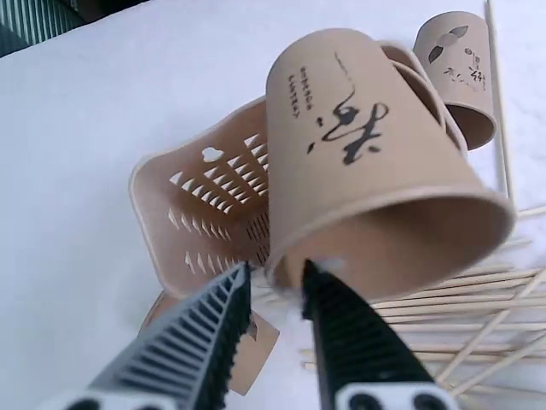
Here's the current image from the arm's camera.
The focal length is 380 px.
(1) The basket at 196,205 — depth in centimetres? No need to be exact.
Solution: 23
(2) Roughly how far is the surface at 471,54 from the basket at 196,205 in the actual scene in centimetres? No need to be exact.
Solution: 21
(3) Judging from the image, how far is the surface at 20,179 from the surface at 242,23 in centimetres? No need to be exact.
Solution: 27
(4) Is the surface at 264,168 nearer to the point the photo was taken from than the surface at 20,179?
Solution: yes
